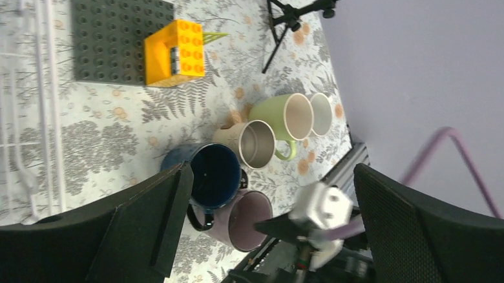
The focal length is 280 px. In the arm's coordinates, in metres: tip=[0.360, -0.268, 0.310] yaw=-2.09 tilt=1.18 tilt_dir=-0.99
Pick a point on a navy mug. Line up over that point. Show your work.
Navy mug: pixel (214, 160)
Going straight down, the gripper lands at: (101, 160)
Error right in the image ≈ 0.144 m
Error up in the image ≈ 0.000 m
Image right, in the arm's axes = (cos(yaw), sin(yaw)) = (cos(-2.09), sin(-2.09)) = (-0.496, -0.868)
Image up, in the arm's axes = (-sin(yaw), cos(yaw)) = (0.868, -0.496)
Move = error right × image right + error up × image up = 0.144 × (-0.496, -0.868) + 0.000 × (0.868, -0.496) = (-0.071, -0.125) m
Target = tip + move = (0.360, -0.268) + (-0.071, -0.125) = (0.289, -0.393) m
Length of the move = √((-0.071)² + (-0.125)²) = 0.144 m
Lined up already (within 0.02 m)? 0.144 ≥ 0.02, so no
